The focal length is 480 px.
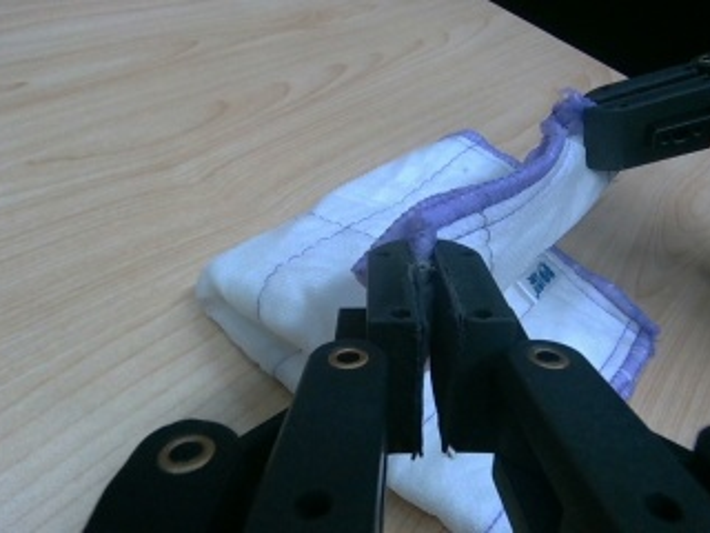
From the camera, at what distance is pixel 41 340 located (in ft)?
0.528

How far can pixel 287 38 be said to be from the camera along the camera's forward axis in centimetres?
32.4

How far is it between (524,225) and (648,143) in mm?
60

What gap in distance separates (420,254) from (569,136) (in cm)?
9.7

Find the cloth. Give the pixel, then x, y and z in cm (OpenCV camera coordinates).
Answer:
(327, 252), at (-1.0, -0.5, 18.1)

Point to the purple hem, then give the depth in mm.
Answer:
(416, 238), 97 mm

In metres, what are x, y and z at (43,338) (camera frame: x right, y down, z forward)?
(-0.102, 0.024, 0.162)

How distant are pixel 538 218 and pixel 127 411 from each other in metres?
0.139

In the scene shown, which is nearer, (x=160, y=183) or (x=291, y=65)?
(x=160, y=183)

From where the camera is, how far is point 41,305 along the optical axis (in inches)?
6.66

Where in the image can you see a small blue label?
[540, 276]

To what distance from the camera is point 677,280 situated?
0.239 metres

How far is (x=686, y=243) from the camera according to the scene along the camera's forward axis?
0.858 feet

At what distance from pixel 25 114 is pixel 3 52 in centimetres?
5.7

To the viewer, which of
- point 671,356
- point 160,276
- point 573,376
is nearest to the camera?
point 573,376

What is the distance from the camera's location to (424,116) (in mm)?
294

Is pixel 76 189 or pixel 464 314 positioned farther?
pixel 76 189

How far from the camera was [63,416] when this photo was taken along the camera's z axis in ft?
0.482

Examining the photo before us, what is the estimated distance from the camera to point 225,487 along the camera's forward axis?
0.054 meters

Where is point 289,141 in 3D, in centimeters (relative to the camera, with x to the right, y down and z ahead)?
(-3.4, -6.5, 25.3)
